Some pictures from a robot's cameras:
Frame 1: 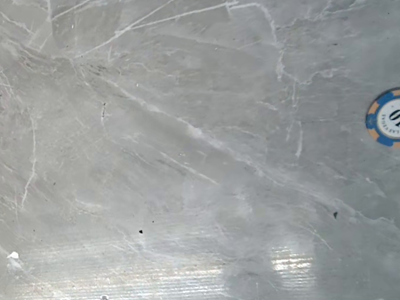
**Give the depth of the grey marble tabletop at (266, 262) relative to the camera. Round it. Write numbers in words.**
thirty-six centimetres

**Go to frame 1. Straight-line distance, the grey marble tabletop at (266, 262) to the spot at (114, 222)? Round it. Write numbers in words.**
thirteen centimetres

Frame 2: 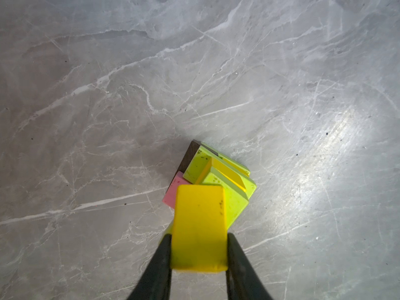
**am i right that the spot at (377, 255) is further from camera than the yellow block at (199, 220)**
yes

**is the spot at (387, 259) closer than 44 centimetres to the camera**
yes

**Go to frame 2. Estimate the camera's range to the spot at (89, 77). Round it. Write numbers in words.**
nineteen centimetres

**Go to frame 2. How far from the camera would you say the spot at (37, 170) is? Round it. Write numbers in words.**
twenty-one centimetres

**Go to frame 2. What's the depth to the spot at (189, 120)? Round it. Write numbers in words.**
nineteen centimetres

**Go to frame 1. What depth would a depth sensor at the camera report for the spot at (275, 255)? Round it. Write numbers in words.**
thirty-six centimetres

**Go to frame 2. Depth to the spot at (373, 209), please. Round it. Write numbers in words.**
nineteen centimetres

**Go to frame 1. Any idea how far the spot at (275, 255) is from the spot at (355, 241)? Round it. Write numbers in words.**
six centimetres

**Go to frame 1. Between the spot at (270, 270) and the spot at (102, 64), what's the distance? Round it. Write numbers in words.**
twenty-two centimetres

